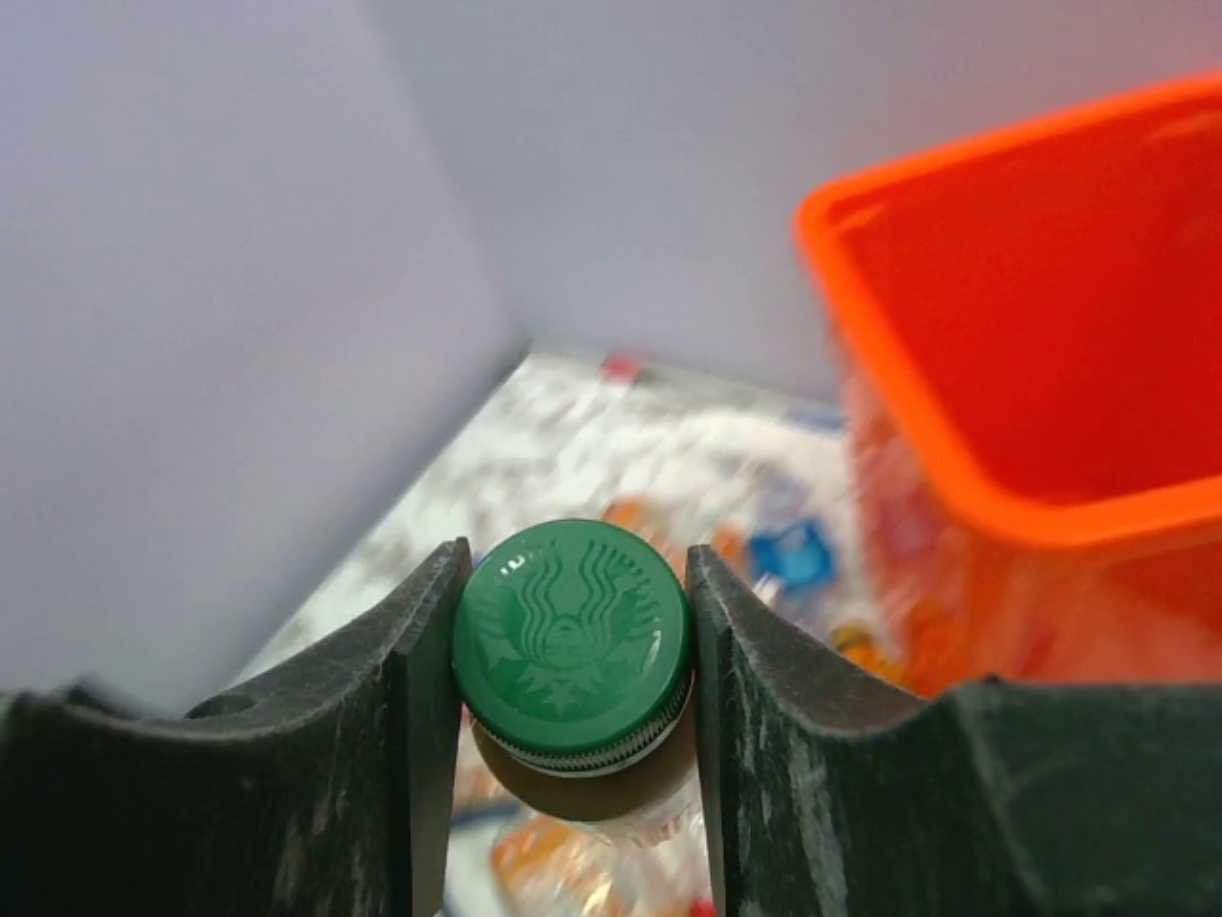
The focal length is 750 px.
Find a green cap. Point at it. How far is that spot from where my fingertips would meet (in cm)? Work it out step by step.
Where the fingertips would meet: pixel (587, 562), depth: about 14.9 cm
Green cap: pixel (569, 621), depth: about 12.5 cm
Forward = object depth - fingertip depth = 12.5 - 14.9 = -2.4 cm
Right of the fingertips: about -0.2 cm
Down from the fingertips: about 0.7 cm
Total distance = sqrt(forward^2 + right^2 + down^2) = sqrt((-2.4)^2 + (-0.2)^2 + 0.7^2) = 2.5 cm
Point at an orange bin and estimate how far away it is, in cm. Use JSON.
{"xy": [1020, 277], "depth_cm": 53.1}
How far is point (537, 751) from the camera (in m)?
0.115
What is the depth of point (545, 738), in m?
0.115
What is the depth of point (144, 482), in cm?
72.9
